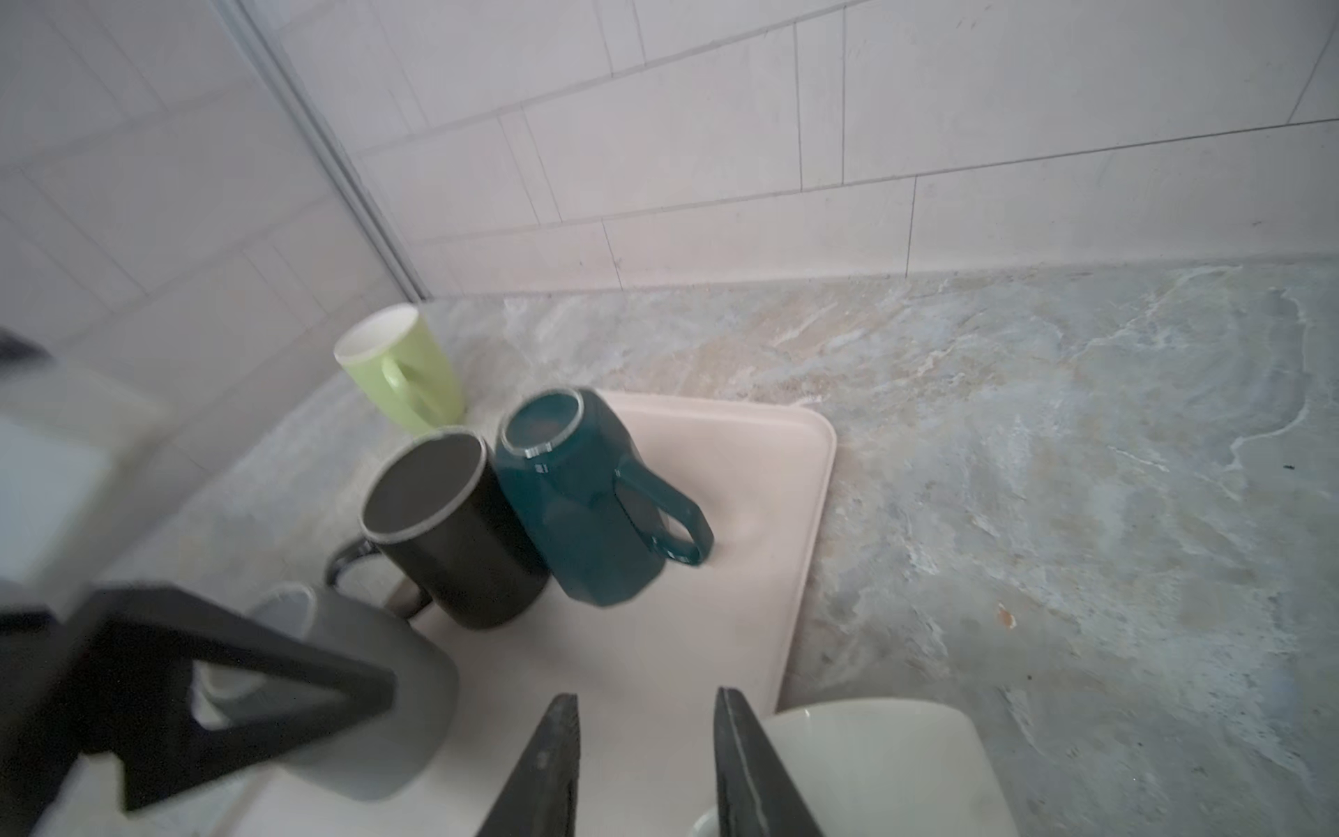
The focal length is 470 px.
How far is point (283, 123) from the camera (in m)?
0.658
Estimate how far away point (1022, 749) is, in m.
0.199
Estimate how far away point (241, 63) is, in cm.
61.5
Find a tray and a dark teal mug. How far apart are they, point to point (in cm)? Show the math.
Tray: at (644, 658), depth ≈ 27.1 cm
Dark teal mug: at (583, 492), depth ≈ 24.6 cm
Offset across the image ≈ 9.6 cm
Depth offset = 27.1 - 24.6 = 2.5 cm
Distance = √(offset across the image² + depth offset²) = √(9.6² + 2.5²) = 9.9 cm
